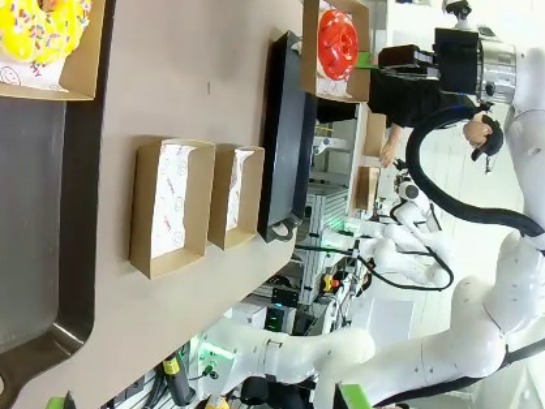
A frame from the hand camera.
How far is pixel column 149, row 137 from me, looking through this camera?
Roughly 49.1 cm from the viewpoint.

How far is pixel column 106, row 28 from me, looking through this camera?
Roughly 34.6 cm from the viewpoint.

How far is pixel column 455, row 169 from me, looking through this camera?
Roughly 469.2 cm from the viewpoint.

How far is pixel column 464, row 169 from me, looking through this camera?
Roughly 465.3 cm from the viewpoint.

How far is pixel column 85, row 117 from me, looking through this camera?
Roughly 35.6 cm from the viewpoint.

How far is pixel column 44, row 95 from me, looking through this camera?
Roughly 29.1 cm from the viewpoint.

